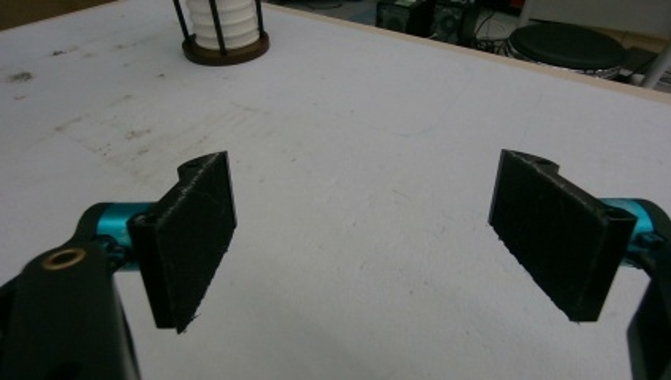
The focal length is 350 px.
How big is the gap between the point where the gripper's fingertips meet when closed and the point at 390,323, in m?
0.094

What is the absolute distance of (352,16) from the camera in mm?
2490

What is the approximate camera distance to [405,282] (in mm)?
196

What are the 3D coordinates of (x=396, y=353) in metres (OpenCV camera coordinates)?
(0.030, 0.080, 0.168)

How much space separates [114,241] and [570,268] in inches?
4.04

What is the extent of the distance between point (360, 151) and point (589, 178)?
0.176 m

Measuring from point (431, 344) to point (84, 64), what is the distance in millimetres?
479

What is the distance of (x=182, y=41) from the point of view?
1.507 feet

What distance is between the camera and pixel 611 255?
70 millimetres

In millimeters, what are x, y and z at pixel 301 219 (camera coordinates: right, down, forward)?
(-23, 20, 231)

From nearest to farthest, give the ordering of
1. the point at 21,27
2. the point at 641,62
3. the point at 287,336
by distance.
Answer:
the point at 287,336 < the point at 21,27 < the point at 641,62

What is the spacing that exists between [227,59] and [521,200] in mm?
383

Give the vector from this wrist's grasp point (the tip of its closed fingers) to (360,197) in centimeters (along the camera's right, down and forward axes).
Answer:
(0.9, -0.1, 13.3)

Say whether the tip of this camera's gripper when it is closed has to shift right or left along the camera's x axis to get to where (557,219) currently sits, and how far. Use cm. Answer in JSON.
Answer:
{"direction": "right", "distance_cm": 4.4}

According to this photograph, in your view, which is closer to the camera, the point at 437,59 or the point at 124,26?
the point at 437,59

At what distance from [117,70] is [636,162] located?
1.712ft

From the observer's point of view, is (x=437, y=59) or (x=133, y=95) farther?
(x=437, y=59)

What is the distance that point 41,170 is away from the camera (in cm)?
27.0

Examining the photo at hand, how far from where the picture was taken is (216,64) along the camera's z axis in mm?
401

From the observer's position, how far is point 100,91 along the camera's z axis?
0.362 m

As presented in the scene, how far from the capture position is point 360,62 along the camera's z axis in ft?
1.334

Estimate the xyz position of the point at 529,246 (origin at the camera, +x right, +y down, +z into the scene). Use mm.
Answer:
(53, 15, 93)

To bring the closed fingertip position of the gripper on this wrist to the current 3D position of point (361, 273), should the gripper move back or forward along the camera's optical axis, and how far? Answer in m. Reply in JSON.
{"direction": "forward", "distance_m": 0.088}

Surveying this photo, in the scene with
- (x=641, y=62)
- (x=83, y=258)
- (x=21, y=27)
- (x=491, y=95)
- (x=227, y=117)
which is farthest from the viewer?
(x=641, y=62)

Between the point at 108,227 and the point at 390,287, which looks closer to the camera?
the point at 108,227

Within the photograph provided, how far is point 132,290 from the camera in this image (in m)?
0.193

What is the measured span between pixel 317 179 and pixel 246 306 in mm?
108
